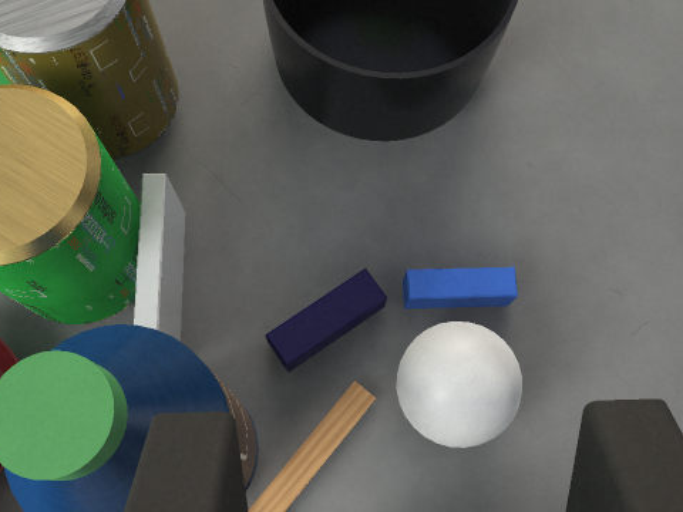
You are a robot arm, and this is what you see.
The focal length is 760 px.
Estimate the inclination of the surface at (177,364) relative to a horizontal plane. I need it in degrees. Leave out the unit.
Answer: 61
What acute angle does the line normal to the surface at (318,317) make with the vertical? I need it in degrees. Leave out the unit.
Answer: 0
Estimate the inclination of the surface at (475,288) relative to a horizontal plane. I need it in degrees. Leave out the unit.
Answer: 1
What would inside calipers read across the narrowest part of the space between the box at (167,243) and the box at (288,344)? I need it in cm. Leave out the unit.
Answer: 4
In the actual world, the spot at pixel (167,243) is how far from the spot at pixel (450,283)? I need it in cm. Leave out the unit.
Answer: 13
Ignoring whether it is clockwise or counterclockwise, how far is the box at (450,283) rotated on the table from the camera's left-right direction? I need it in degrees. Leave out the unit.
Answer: 2
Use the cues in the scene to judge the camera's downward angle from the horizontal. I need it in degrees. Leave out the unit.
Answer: 73
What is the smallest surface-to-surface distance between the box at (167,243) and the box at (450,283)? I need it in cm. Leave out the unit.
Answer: 11
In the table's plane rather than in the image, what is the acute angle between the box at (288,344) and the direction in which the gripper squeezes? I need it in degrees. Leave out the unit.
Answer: 33
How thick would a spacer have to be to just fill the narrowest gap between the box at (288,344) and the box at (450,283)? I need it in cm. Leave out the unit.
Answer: 1
